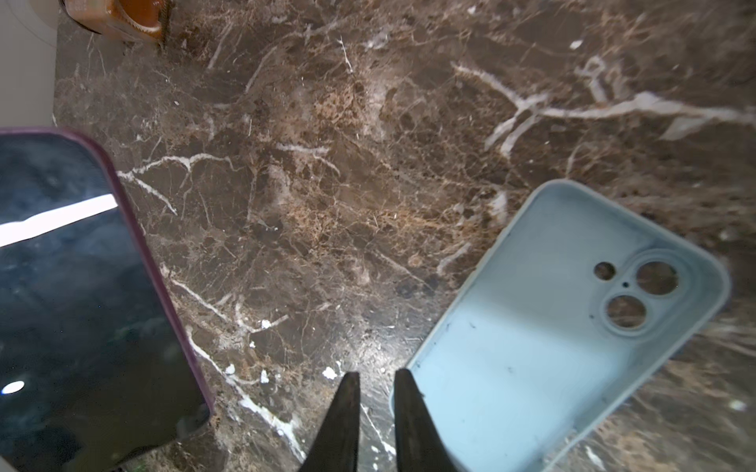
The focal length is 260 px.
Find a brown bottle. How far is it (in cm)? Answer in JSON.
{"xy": [130, 20], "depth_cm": 23.3}
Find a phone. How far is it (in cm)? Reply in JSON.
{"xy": [103, 387], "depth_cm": 11.1}
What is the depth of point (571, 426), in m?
0.126
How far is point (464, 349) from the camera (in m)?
0.144
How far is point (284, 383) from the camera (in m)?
0.199
